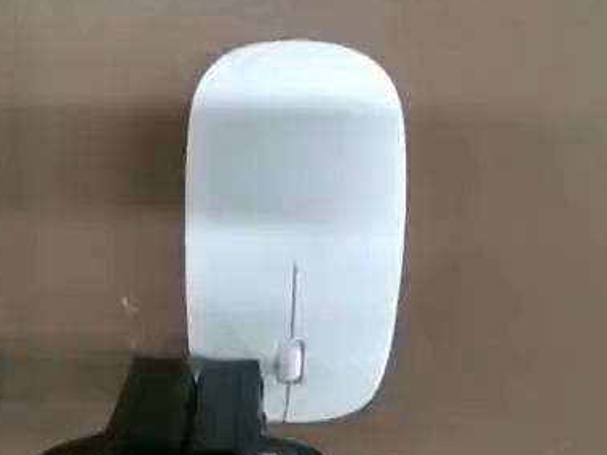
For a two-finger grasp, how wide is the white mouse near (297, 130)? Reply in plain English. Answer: Measured across, the white mouse near (297, 130) comes to 6.0 centimeters.
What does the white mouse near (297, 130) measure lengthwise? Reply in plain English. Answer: The longest side of the white mouse near (297, 130) is approximately 10.9 centimeters.
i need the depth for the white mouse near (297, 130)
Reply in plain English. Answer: Seen from the camera, the white mouse near (297, 130) lies at a depth of 16.4 centimeters.
